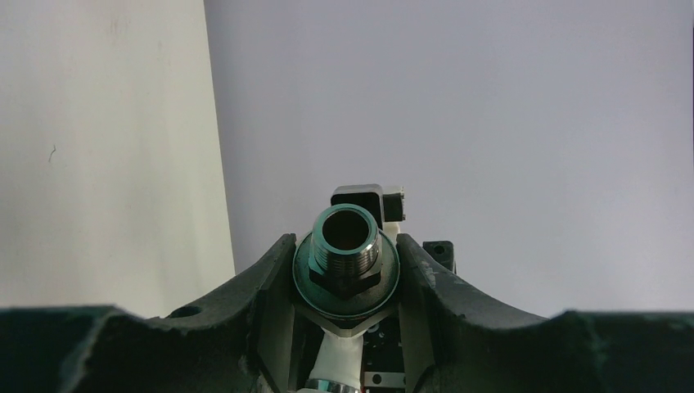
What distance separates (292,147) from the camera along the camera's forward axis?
0.707 metres

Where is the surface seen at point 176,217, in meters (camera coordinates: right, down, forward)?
(-0.243, 0.027, 0.485)

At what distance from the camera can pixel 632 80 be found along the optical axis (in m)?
0.676

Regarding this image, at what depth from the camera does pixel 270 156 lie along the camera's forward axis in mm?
709

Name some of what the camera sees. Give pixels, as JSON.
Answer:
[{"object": "silver threaded fitting", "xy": [345, 250]}]

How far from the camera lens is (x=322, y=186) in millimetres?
710

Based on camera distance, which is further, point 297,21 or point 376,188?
point 297,21

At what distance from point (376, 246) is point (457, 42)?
68.4cm

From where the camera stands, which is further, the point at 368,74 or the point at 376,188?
the point at 368,74

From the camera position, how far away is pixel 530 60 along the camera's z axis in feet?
2.232

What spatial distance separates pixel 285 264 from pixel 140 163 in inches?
15.15

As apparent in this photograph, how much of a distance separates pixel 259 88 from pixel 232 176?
18.3cm

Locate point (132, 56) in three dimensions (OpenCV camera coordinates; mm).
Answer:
(-263, -169, 419)

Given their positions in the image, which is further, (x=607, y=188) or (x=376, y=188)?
(x=607, y=188)

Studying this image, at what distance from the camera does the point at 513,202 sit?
0.698 meters

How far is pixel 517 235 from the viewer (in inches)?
27.61

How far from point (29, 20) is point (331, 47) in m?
0.485

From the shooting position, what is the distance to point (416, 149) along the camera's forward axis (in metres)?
0.699
